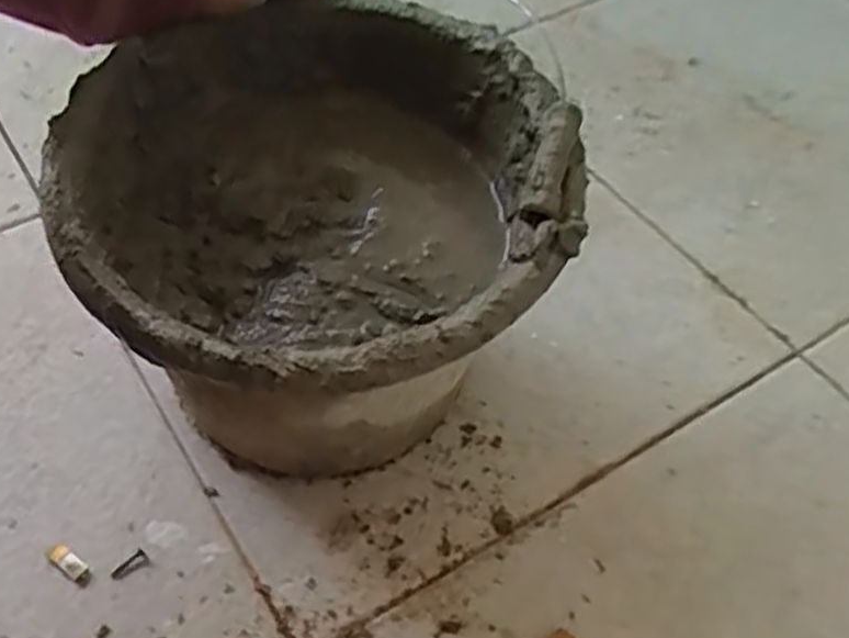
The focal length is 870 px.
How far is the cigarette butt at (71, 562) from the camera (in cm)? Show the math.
Endpoints: (50, 547), (88, 581)
Real size ≈ 3.0 cm
Size in the image = √((88 − 50)² + (581 − 547)²) = 51 px
Depth = focal length × real size ÷ size in the image = 870 × 3.0 ÷ 51 = 51.2 cm
